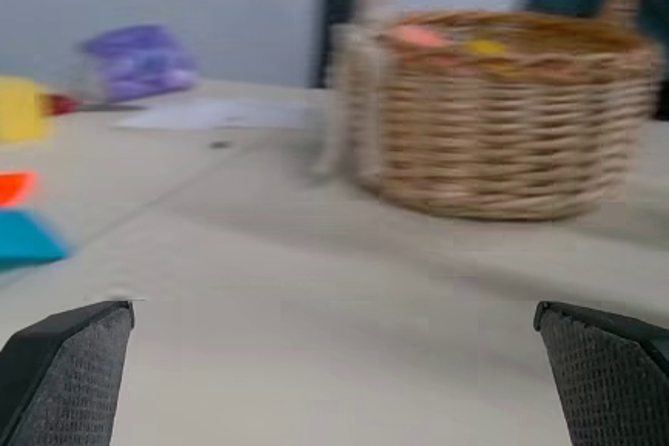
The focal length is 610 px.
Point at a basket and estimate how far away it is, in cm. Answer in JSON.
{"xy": [498, 105], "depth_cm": 35.6}
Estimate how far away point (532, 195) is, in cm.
38.0
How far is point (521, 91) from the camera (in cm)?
35.1
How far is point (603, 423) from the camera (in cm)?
8.2
